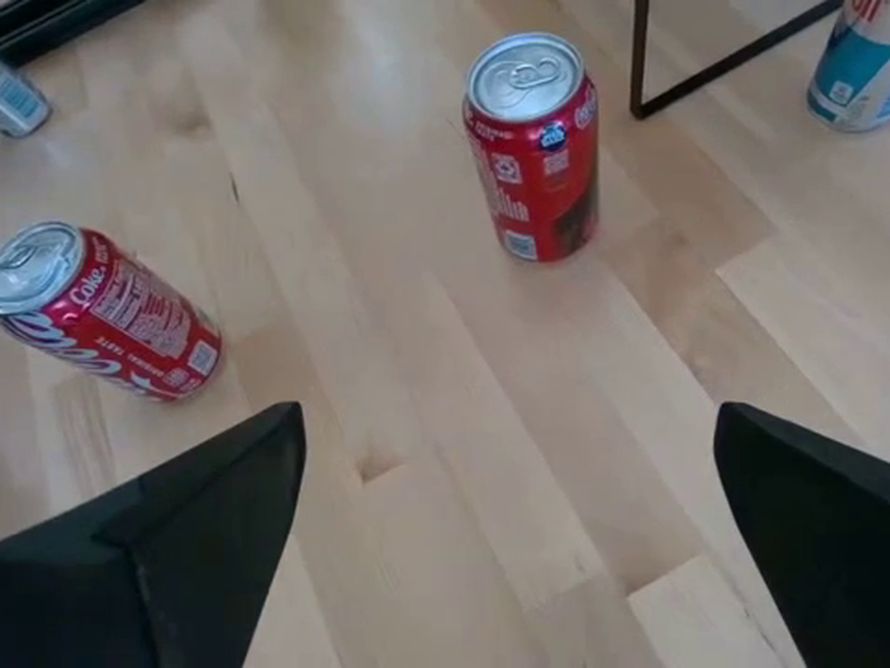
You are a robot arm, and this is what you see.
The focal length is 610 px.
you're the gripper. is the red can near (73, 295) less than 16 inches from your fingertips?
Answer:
Yes
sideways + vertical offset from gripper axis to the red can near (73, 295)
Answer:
7.6 inches to the left; 1.1 inches down
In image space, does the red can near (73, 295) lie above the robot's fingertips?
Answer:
Yes
